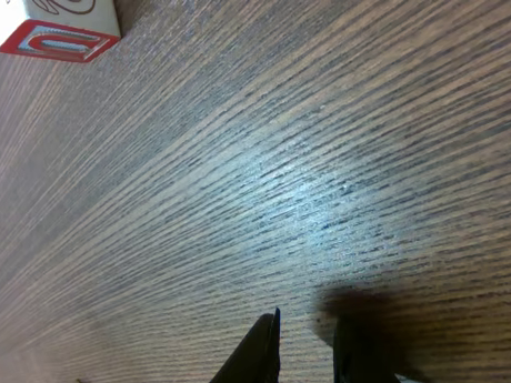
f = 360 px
- how far is the baseball cube at (59, 29) in front of gripper along the direction its pointing
A: 0.498 m
B: 0.055 m
C: 0.238 m
D: 0.114 m
- B: 0.055 m
- Determine, in the wrist camera frame, whether the TCP must shift up or down to point straight at the baseball cube at (59, 29).
A: up
B: down
- A: up
- Does the end effector need a leftward or rightward shift to align with the baseball cube at (59, 29)?
A: left
B: right
- A: left
